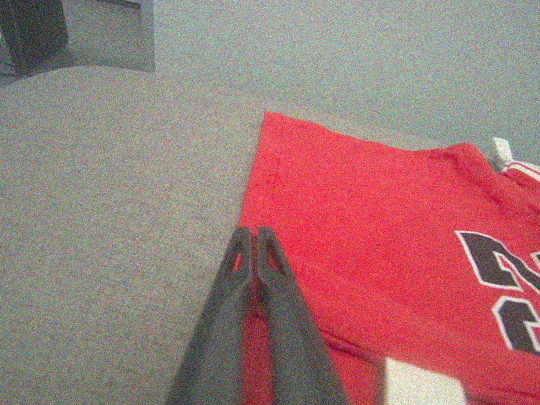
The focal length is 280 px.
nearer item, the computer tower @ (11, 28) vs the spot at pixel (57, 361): The spot at pixel (57, 361)
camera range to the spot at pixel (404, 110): 58 centimeters
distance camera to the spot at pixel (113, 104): 24 centimeters
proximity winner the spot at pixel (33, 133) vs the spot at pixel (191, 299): The spot at pixel (191, 299)
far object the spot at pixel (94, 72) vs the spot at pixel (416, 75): The spot at pixel (416, 75)
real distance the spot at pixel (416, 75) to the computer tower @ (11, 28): 113 centimeters
